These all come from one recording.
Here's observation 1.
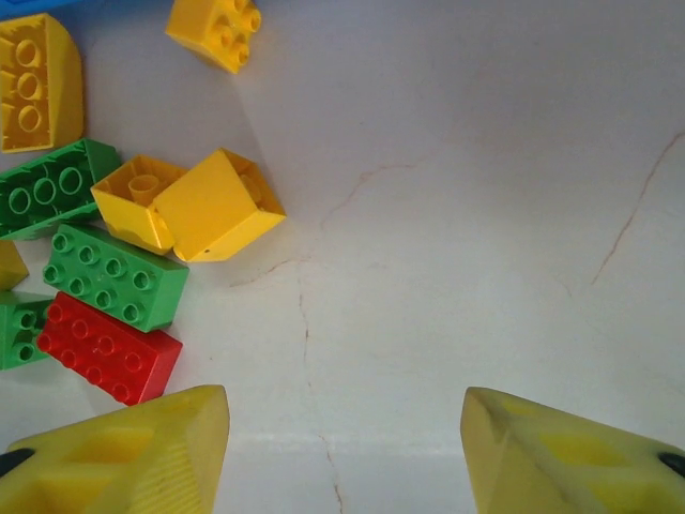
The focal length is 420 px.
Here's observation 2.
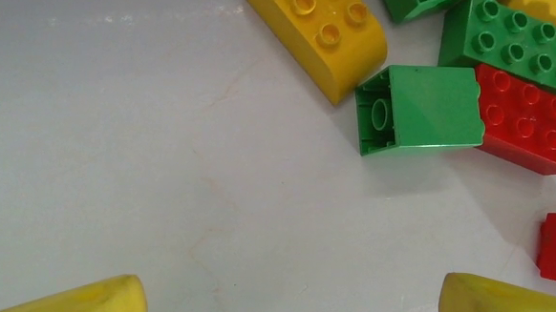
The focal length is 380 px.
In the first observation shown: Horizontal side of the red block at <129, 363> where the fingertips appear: right
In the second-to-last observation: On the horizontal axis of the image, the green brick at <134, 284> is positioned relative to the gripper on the left.
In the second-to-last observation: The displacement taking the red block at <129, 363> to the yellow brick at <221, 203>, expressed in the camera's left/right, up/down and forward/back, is 0.049 m to the right, 0.070 m up and 0.024 m back.
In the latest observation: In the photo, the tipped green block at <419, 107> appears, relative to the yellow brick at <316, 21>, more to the right.
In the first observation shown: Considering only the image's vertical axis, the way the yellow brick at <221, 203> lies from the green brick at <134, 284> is up.
